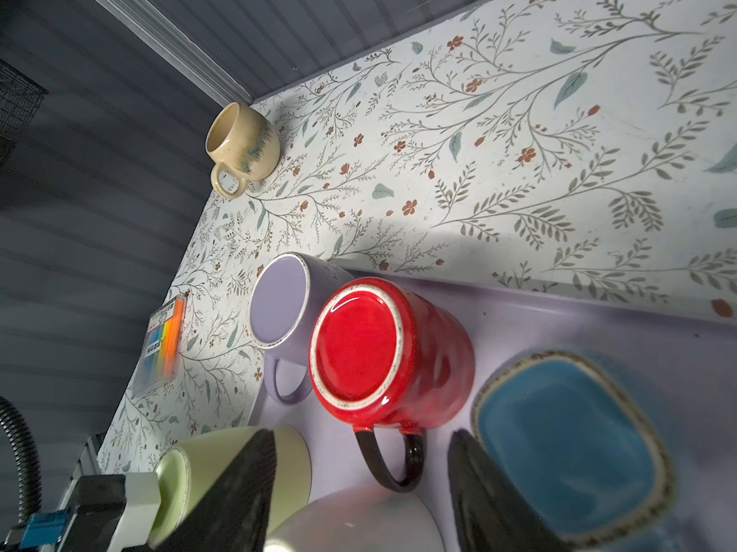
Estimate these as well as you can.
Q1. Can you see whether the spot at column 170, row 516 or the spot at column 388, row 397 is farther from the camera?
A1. the spot at column 170, row 516

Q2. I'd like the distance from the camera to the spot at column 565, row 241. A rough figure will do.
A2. 217 mm

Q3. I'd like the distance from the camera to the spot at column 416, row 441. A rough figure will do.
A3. 218 mm

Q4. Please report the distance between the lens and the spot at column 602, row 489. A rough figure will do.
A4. 93 mm

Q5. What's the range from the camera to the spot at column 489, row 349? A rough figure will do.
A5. 220 mm

